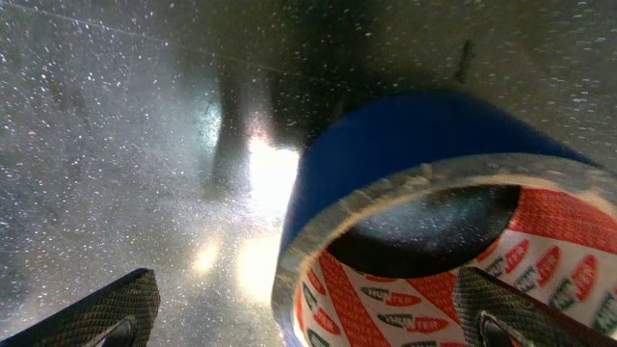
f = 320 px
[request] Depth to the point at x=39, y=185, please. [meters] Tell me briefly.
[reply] 0.131 m.
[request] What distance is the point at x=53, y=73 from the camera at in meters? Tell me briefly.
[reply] 0.109 m.
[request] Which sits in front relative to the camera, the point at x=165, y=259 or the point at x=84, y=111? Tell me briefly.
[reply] the point at x=84, y=111
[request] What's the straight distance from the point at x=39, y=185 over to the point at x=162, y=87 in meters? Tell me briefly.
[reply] approx 0.074 m
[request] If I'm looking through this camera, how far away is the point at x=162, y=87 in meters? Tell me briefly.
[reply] Close to 0.109 m.
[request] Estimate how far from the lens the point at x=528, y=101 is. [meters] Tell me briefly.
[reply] 0.103 m or so.
